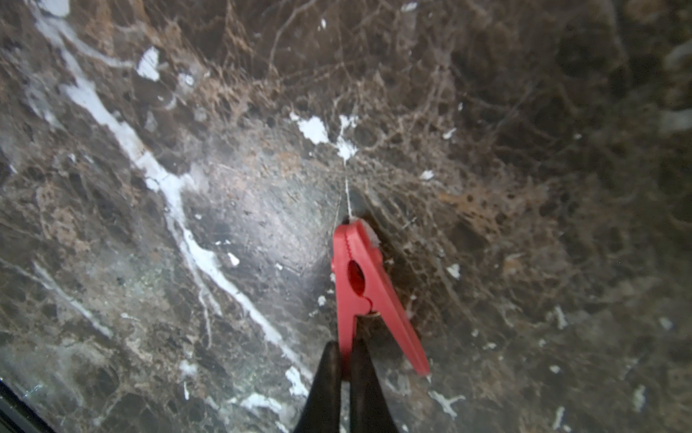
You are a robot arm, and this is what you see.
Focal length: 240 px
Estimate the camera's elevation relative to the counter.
approx. 8.5 centimeters
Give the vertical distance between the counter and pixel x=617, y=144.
approx. 0.0 centimeters
